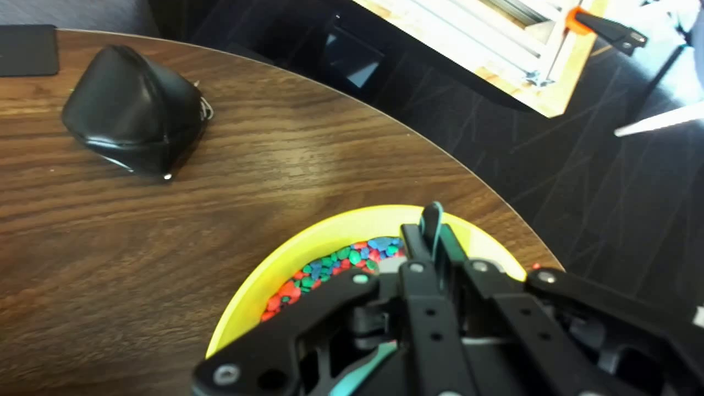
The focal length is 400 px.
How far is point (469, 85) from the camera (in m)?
0.64
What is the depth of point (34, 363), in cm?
21.5
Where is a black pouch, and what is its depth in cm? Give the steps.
Location: (131, 110)
Edges: (110, 161), (163, 66)
Size in pixels = √((163 - 110)² + (161 - 66)²) = 109 px
Real size ≈ 5.1 cm
Distance = focal length × real size / size in pixels = 400 × 5.1 / 109 = 18.7 cm
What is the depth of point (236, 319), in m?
0.18
